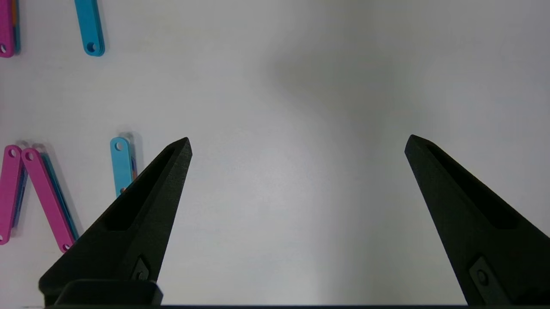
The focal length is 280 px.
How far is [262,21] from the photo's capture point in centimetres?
26.6

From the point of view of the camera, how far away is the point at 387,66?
0.861 feet

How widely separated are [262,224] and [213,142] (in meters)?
0.103

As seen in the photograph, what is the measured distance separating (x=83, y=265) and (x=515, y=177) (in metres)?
0.342

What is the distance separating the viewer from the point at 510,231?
0.076 meters

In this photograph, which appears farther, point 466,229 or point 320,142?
point 320,142

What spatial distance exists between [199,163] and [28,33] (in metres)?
0.224

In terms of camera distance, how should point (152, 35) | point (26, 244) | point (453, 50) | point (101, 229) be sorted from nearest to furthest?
point (101, 229) < point (453, 50) < point (152, 35) < point (26, 244)

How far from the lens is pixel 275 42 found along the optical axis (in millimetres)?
269

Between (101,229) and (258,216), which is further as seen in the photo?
(258,216)

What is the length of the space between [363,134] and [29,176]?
0.382 meters

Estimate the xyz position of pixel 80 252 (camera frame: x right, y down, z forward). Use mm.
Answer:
(-50, 24, 71)

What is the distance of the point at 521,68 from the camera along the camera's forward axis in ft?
0.824

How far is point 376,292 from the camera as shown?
30.2cm

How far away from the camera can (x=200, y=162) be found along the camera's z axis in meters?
0.298

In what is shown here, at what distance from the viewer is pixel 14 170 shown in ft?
1.024

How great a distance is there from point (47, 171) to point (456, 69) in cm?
44.4

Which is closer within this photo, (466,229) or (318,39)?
(466,229)

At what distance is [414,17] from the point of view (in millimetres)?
253

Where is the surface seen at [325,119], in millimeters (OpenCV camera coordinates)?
(48, -38, 277)

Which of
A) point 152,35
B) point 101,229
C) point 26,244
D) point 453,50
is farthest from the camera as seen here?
point 26,244

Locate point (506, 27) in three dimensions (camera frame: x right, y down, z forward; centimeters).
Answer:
(20.4, -11.6, 24.7)
